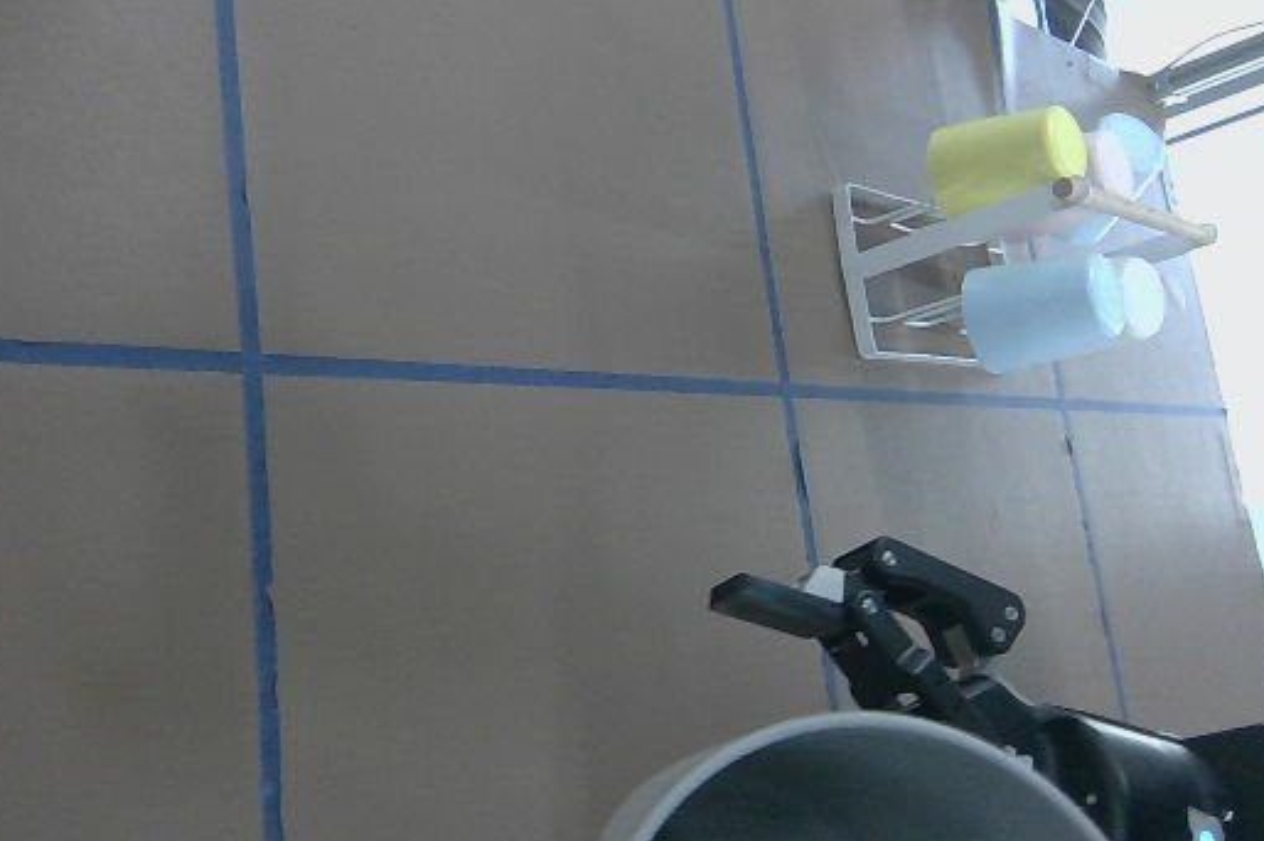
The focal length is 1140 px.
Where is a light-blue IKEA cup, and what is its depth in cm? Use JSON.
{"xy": [1041, 311], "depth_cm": 79.2}
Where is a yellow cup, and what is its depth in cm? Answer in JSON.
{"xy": [992, 161], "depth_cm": 77.2}
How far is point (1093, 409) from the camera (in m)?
1.063
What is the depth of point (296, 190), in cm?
55.7
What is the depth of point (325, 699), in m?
0.506
